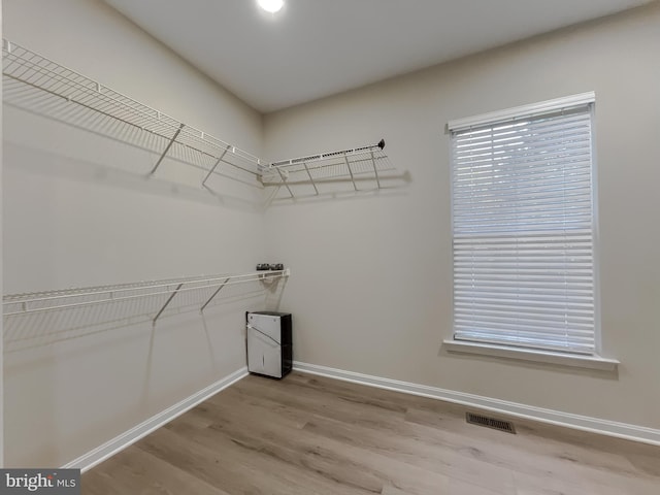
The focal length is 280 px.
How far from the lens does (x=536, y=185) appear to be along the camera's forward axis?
6.24 feet

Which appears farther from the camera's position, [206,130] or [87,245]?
[206,130]

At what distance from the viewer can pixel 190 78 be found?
6.97 feet

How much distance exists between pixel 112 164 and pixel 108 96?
0.36 meters

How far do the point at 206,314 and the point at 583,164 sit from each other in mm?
2887

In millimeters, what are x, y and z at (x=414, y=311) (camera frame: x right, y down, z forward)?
(681, 522, 2238)

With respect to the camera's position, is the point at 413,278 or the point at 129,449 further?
the point at 413,278

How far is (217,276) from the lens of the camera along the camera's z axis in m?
2.30

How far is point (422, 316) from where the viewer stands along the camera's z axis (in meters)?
2.21

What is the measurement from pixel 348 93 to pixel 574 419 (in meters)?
2.96

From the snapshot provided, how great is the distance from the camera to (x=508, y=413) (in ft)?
6.40

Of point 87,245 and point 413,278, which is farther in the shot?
point 413,278

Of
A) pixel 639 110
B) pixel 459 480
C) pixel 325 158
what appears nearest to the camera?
pixel 459 480

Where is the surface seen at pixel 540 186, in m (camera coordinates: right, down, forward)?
(1.45, -0.42, 1.90)

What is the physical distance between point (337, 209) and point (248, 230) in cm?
89

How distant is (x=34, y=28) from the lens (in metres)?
1.34

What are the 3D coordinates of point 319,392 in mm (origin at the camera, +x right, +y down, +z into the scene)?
(-89, 1191, 2271)

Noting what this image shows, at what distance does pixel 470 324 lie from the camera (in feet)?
6.84

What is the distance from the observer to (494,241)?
2.02 meters

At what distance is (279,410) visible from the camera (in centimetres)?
201

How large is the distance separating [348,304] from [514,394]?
136 cm

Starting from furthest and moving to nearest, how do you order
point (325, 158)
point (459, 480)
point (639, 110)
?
point (325, 158) > point (639, 110) > point (459, 480)

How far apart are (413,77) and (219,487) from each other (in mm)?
2977
